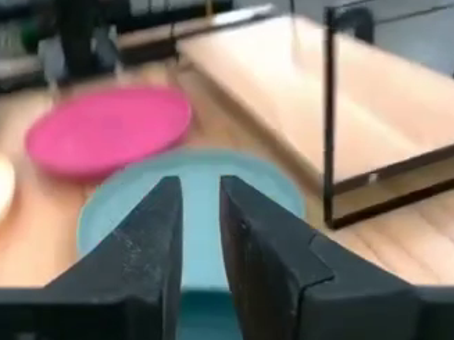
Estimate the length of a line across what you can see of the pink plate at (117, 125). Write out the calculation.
Physical span ≈ 19.8 cm
Edges: (35, 160), (185, 96)
Apparent span = sqrt((185 - 35)^2 + (160 - 96)^2) = 163 px
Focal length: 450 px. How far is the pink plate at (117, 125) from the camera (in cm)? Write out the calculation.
Distance from the camera = focal length * physical span / apparent span = 450 * 19.8 / 163 = 54.7 cm
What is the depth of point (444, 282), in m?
0.301
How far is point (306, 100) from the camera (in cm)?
45.4
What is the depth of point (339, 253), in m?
0.067
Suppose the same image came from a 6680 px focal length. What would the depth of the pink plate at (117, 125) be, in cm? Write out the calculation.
Distance from the camera = focal length * physical span / apparent span = 6680 * 19.8 / 163 = 811.4 cm
